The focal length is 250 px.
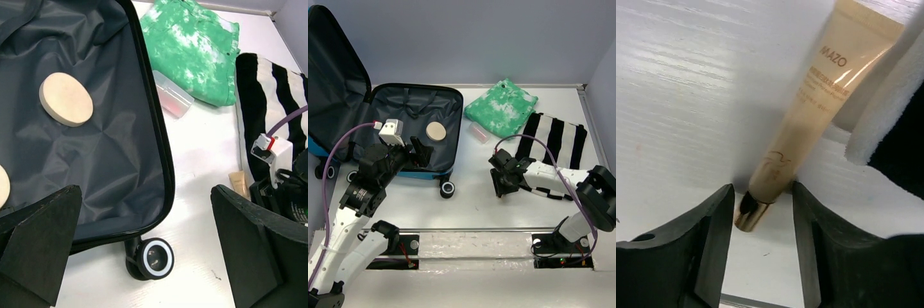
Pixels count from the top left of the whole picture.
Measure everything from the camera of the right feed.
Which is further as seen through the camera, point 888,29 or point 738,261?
point 738,261

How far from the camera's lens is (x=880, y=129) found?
0.342 feet

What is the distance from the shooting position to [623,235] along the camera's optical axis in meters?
0.191

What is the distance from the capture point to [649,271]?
5.1 centimetres

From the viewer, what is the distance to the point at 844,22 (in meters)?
0.099

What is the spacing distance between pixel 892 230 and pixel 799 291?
3.78 inches

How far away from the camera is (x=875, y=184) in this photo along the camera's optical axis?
142mm

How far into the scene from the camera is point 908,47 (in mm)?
105

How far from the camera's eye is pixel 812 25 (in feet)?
0.341

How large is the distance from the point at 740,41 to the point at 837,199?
0.101 metres

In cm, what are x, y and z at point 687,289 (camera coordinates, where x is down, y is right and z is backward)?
(3.6, -2.2, -6.7)

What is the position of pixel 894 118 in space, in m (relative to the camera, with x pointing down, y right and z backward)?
(-0.014, 0.050, -0.101)

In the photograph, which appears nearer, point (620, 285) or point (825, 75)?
point (620, 285)

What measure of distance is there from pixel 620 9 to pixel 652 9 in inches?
0.55

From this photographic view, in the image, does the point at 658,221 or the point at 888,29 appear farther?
the point at 658,221

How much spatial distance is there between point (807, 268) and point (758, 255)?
10.8cm

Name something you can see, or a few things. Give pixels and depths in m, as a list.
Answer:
- beige tube (802, 122): 0.114 m

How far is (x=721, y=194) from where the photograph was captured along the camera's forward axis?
4.87 inches
